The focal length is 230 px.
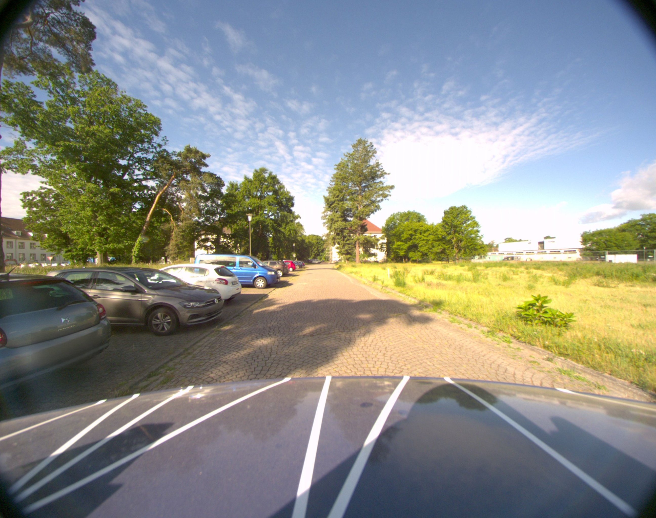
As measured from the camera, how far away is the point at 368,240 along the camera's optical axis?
48.8 m

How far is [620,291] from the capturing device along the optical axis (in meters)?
10.3

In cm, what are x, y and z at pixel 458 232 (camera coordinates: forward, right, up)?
(4273, 2392, 533)

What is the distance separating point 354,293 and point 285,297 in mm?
3354

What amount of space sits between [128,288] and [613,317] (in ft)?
40.0

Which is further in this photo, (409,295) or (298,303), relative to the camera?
(409,295)

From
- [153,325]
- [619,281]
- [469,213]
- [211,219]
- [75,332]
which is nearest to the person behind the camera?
[75,332]

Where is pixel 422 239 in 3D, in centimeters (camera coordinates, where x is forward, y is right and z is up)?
(5419, 2186, 515)

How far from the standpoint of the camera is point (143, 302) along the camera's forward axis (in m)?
4.86

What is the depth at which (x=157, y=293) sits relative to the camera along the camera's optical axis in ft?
17.6

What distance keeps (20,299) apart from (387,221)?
8100 centimetres

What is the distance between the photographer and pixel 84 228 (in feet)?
100

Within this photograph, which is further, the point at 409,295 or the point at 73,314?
the point at 409,295

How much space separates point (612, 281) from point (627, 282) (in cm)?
93

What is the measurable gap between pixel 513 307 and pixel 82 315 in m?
10.1

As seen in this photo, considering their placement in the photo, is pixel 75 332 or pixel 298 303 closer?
pixel 75 332

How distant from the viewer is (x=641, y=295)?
9.31 meters

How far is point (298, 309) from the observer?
7721mm

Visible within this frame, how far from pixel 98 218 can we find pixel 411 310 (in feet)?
133

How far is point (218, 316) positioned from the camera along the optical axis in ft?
19.5

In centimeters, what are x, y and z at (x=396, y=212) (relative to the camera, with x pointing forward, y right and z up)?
(7895, 2291, 1665)

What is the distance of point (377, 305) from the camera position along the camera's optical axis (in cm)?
862

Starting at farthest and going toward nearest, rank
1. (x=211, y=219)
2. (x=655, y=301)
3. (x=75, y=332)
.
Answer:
1. (x=211, y=219)
2. (x=655, y=301)
3. (x=75, y=332)
